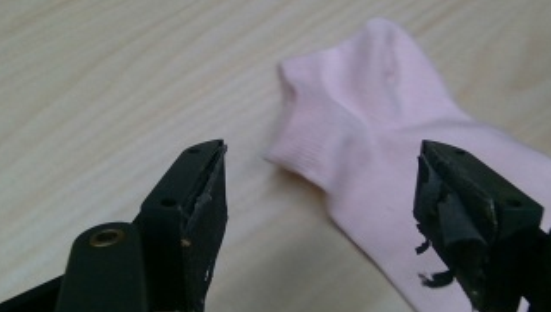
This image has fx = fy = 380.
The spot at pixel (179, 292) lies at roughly 74 millimetres from the camera.
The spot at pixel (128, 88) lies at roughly 180 millimetres from the camera.
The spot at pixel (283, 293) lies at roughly 142 millimetres from the camera.
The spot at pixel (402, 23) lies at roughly 189 millimetres from the camera.
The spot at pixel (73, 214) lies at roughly 158 millimetres from the camera.
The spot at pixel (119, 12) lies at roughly 198 millimetres from the camera.
